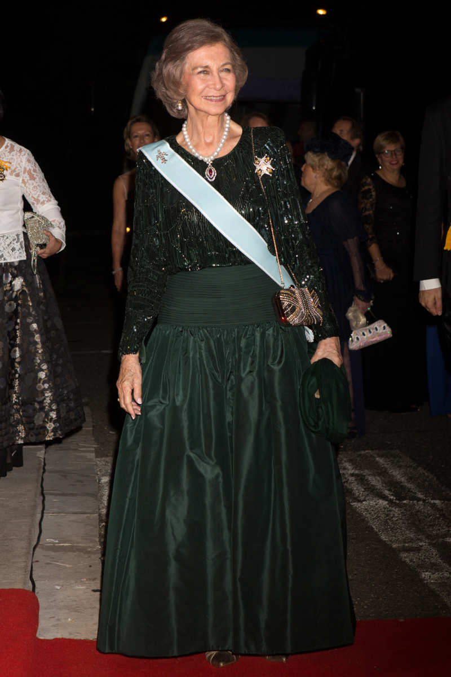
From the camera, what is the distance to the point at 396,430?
722cm

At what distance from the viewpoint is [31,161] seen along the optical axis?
5.41 metres

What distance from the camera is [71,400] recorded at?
573cm

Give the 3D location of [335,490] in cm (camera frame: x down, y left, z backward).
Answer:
(53, -38, -346)

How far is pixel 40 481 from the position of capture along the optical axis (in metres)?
5.66

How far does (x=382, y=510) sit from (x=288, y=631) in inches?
81.2

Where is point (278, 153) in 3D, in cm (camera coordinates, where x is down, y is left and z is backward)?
(-64, -18, -341)

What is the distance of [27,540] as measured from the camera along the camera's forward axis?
15.3 feet

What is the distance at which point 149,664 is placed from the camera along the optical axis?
358 cm

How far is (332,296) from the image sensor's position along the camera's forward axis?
669 cm

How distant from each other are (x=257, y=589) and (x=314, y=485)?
0.41m

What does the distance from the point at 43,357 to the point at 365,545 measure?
2060 millimetres

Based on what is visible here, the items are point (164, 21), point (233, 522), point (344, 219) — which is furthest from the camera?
point (164, 21)

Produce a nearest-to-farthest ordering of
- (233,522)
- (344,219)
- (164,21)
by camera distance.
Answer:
(233,522)
(344,219)
(164,21)

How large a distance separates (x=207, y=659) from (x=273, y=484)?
718 mm

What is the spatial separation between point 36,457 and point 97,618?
2294mm

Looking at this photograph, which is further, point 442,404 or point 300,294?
point 442,404

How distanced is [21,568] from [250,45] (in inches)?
411

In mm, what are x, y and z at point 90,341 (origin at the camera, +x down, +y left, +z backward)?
(31, 1628, -11891)

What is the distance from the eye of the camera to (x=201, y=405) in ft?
11.2

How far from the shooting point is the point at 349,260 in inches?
262

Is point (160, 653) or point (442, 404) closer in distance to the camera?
point (160, 653)

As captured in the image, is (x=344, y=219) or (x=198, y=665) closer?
(x=198, y=665)
